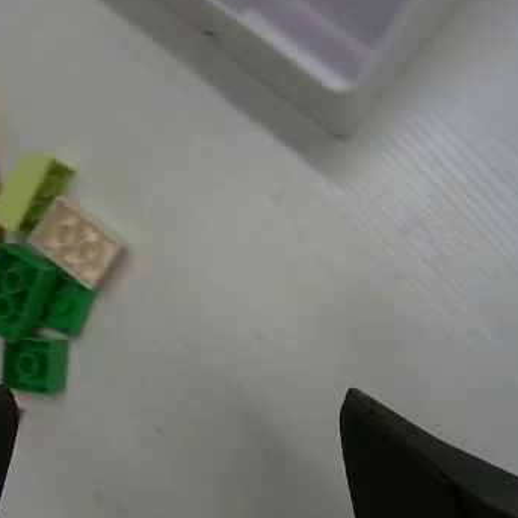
Q1. Using clock directions with 12 straight ahead, is the yellow-green lego at (41, 177) nearer 9 o'clock or 3 o'clock for someone in front of the camera facing it?
A1. 3 o'clock

Q2. Which way, right or left, should a helper shove the dark green lego at (68, 308), as seen by the camera, so the gap between it and the gripper grows?
A2. left

Q3. Does a rightward nudge carry the dark green lego at (68, 308) toward the centre or away from the centre of the image?
A3. toward the centre

Q4. If the photo is trimmed a little at a time from the bottom, which of the green brick at (35, 361) or the yellow-green lego at (41, 177) gets cut off first?
A4. the green brick

Q5. Would pulling the small tan plastic brick at (68, 236) to the right bring it closer to the centre of the photo?
A5. yes

